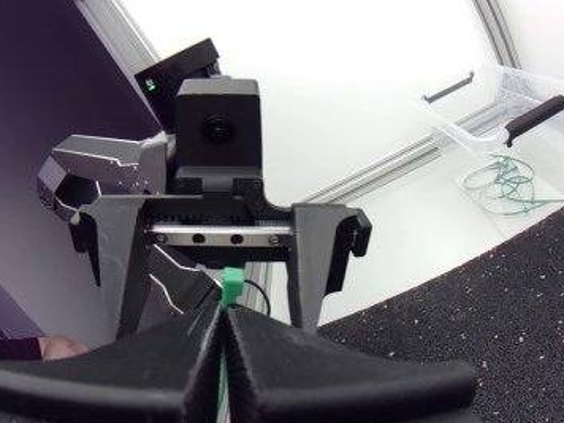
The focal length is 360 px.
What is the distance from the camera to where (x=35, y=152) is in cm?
147.7

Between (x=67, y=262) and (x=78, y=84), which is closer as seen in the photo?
(x=67, y=262)

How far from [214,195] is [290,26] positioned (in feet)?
2.03

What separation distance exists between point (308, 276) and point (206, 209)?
0.07 metres

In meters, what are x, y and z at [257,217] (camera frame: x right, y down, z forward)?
(-0.013, 0.003, 0.189)

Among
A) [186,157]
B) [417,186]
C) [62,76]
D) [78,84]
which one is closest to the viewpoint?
[186,157]

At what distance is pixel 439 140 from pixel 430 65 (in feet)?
0.72

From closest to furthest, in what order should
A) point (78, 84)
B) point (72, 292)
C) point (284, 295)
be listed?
point (284, 295)
point (72, 292)
point (78, 84)

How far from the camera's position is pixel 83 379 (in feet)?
0.12

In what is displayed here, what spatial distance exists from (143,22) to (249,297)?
609mm

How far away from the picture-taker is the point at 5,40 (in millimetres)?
1419

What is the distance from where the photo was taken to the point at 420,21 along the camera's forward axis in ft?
2.15

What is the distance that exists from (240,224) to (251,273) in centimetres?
52.5

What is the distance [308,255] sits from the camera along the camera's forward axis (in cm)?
14.9

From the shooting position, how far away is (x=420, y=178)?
2.356 ft

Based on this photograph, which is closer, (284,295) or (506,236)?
(506,236)

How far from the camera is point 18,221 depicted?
4.121ft

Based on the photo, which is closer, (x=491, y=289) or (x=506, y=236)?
(x=491, y=289)

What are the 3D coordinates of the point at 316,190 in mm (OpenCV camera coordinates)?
(80, -48, 838)

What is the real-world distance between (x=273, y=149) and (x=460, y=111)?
414 millimetres

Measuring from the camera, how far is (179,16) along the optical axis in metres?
0.66

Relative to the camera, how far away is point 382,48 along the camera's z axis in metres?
0.69

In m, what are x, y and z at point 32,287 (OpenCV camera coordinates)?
(-1.023, 0.321, 1.211)
